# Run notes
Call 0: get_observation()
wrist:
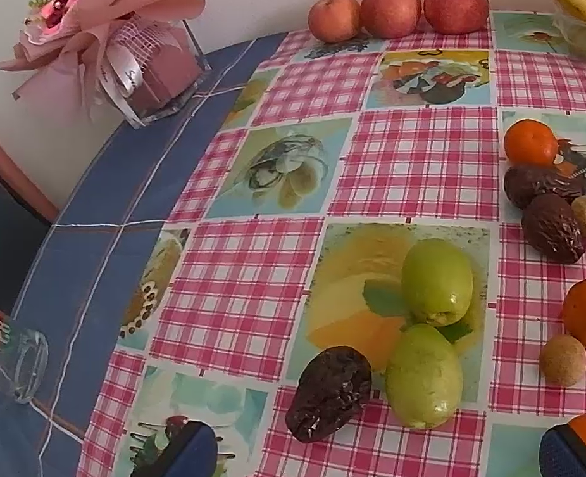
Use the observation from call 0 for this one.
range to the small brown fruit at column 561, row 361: 6 inches
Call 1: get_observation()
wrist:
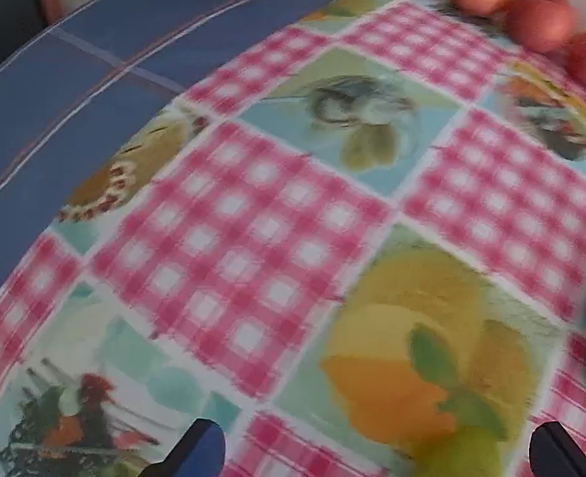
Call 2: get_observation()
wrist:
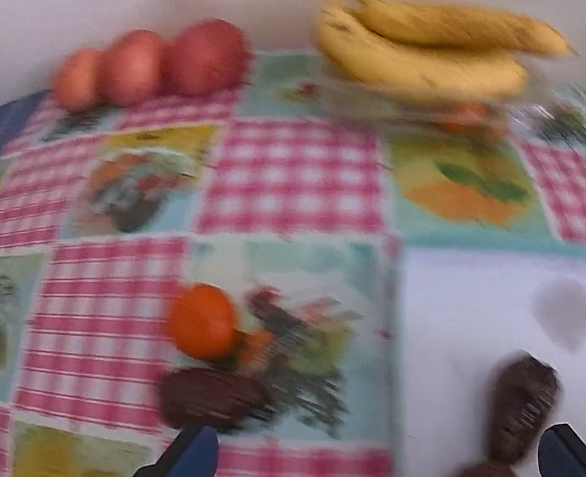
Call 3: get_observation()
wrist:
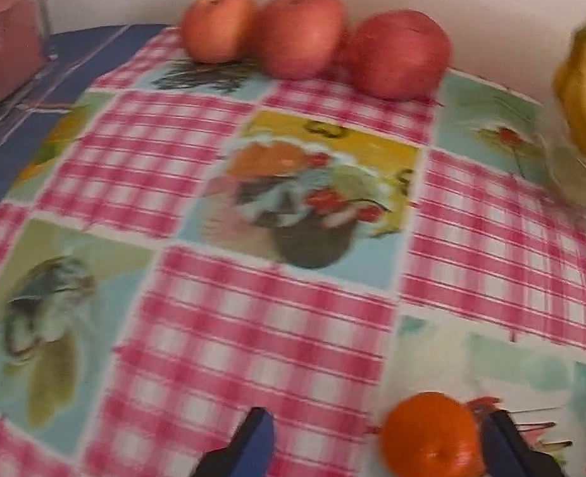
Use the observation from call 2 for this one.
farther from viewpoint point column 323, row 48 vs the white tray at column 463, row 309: Point column 323, row 48
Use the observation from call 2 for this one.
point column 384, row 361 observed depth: 8 inches
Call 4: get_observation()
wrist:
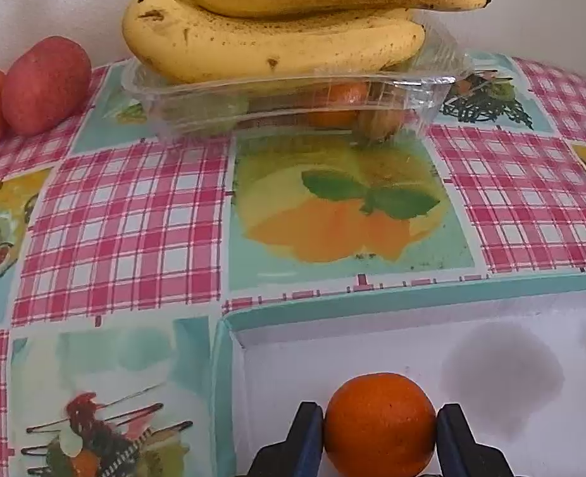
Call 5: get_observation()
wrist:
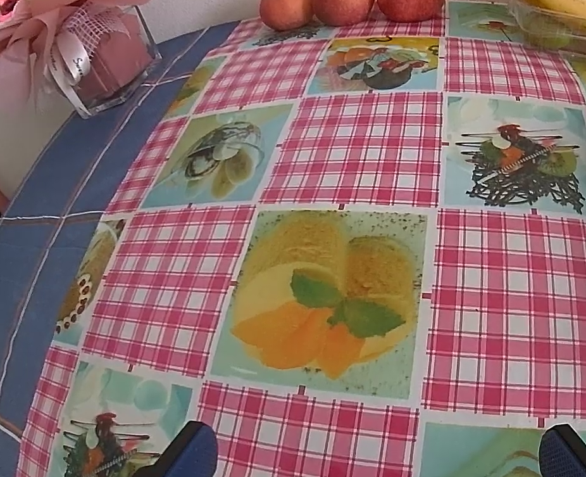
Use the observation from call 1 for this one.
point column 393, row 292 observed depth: 7 inches
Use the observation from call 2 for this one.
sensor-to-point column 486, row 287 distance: 8 inches
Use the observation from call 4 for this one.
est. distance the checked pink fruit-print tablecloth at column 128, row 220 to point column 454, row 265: 7 inches
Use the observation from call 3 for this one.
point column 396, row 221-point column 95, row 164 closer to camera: Point column 396, row 221
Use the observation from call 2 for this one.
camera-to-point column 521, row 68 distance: 10 inches
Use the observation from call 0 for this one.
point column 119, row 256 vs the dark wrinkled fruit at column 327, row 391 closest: The dark wrinkled fruit at column 327, row 391
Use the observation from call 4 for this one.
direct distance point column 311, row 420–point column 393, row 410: 1 inch
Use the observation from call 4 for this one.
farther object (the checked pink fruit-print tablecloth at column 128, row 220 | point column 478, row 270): The checked pink fruit-print tablecloth at column 128, row 220
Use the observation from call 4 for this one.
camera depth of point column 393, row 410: 4 inches
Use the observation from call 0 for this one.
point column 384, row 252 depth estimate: 10 inches
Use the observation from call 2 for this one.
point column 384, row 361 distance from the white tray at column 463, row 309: 2 inches
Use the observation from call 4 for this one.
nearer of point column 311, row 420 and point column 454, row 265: Point column 311, row 420
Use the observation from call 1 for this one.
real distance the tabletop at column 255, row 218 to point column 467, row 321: 5 inches
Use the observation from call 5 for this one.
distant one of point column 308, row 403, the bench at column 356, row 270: The bench at column 356, row 270
